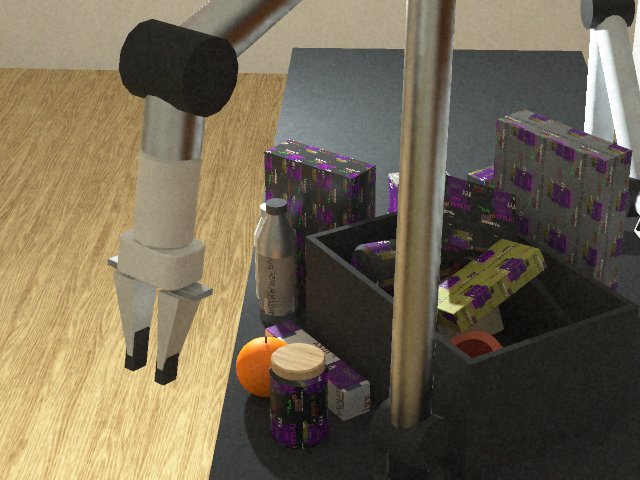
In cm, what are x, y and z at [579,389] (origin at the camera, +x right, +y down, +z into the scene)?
(32.4, 18.7, 169.6)

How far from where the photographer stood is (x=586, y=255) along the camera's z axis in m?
1.85

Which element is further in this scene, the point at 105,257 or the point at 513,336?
the point at 105,257

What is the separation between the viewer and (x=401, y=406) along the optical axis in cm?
154.5

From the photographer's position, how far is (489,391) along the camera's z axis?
161.0 cm

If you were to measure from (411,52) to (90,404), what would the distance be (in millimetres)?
2231

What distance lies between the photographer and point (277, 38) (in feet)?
17.85

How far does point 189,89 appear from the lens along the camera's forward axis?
1.05 m

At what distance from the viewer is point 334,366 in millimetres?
1800

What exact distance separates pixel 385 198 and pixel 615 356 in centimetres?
73.8

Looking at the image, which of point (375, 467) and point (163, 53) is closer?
point (163, 53)

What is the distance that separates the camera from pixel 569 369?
167.0 cm

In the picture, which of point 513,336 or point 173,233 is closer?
point 173,233

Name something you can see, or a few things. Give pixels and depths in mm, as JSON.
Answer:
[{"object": "jar", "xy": [298, 396], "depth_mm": 1669}, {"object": "bottle", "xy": [277, 266], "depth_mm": 1940}]

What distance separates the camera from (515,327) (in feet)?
6.30

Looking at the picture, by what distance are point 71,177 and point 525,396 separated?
3.19 meters

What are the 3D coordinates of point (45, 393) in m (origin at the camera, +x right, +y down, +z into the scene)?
(-0.699, 0.391, 3.454)

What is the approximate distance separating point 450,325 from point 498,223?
0.607 ft
